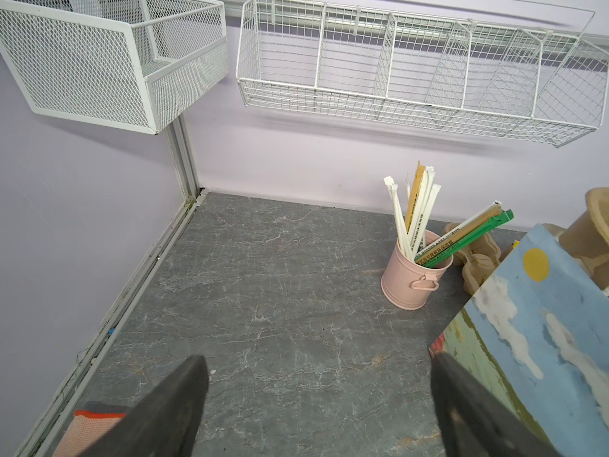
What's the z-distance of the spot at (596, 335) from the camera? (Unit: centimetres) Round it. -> 19 cm, roughly.
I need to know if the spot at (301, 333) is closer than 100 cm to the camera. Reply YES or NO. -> YES.
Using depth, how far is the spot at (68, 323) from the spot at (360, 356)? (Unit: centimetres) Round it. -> Roughly 46 cm in a straight line.
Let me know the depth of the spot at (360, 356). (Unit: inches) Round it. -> It's 17 in away.
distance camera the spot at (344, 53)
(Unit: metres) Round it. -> 0.49 m from the camera.
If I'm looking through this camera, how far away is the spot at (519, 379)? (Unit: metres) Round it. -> Depth: 0.25 m.
